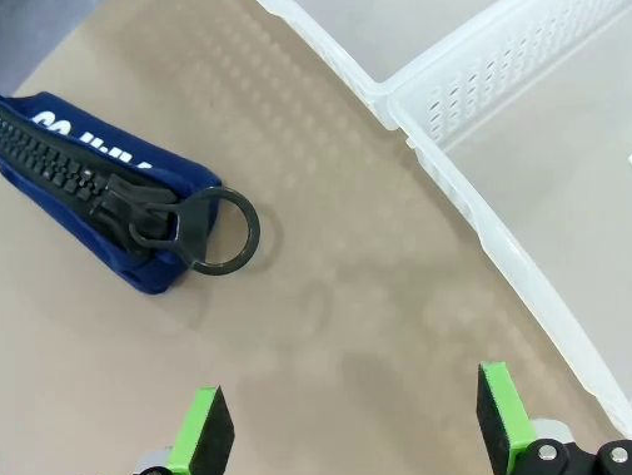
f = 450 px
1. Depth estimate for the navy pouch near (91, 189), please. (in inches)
8.1 in.
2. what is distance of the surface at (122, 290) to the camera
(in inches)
11.0 in.
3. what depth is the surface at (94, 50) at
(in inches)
12.5 in.
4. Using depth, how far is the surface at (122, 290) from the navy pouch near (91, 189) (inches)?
3.8 in.
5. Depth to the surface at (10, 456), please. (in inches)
11.3 in.
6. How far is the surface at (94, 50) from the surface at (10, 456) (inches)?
13.5 in.
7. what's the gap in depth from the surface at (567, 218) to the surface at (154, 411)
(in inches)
1.5 in.
